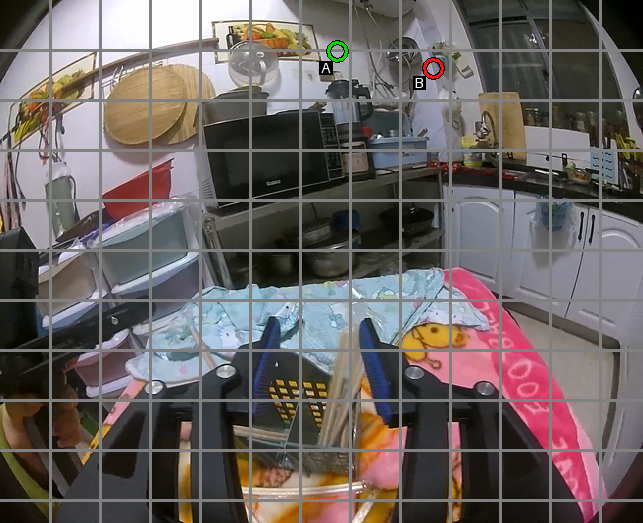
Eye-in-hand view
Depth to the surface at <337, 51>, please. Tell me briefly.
About 1.055 meters from the camera.

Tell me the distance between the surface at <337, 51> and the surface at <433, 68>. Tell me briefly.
About 0.644 meters apart.

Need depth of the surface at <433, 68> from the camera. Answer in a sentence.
That's 1.111 meters.

